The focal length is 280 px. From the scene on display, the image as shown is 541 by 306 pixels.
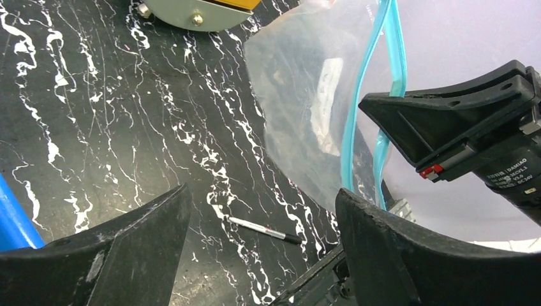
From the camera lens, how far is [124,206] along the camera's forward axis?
387mm

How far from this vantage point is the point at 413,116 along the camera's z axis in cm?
24.3

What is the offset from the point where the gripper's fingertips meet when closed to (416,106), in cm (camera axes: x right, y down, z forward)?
(13.2, -6.1, 8.8)

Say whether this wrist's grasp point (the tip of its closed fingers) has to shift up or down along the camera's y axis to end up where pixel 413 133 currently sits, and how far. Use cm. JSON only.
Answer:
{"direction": "up", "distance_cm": 3.9}

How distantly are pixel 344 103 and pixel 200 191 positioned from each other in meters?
0.295

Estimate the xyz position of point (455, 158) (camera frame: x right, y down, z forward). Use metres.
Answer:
(0.156, 0.002, 0.225)

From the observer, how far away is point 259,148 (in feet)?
1.862

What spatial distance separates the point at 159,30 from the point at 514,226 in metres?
0.891

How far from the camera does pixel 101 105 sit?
413 millimetres

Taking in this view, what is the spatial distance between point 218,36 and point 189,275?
482mm

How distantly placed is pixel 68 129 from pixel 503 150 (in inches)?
18.97

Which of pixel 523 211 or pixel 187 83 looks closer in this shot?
pixel 523 211

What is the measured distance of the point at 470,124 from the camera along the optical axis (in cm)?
21.4

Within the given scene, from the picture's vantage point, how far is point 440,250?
0.202 feet

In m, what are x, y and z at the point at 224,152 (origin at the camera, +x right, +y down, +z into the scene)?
(-0.077, -0.007, 0.514)

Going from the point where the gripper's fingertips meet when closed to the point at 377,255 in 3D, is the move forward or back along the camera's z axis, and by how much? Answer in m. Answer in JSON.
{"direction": "back", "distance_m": 0.060}

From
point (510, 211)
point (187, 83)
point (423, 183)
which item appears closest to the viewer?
point (187, 83)

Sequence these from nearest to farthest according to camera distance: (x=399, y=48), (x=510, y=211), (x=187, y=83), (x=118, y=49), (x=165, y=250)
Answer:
(x=165, y=250), (x=399, y=48), (x=118, y=49), (x=187, y=83), (x=510, y=211)

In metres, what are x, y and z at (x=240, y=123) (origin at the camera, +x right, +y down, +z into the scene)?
(-0.051, -0.064, 0.558)

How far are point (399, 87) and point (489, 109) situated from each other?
70 mm

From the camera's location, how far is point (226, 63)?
1.936 ft

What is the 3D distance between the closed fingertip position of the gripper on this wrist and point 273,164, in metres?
0.423

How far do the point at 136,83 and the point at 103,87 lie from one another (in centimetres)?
5.2

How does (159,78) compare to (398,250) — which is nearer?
(398,250)

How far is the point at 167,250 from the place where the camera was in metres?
0.113

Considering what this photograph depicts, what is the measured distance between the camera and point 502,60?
23.02 inches

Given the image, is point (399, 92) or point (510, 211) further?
point (510, 211)
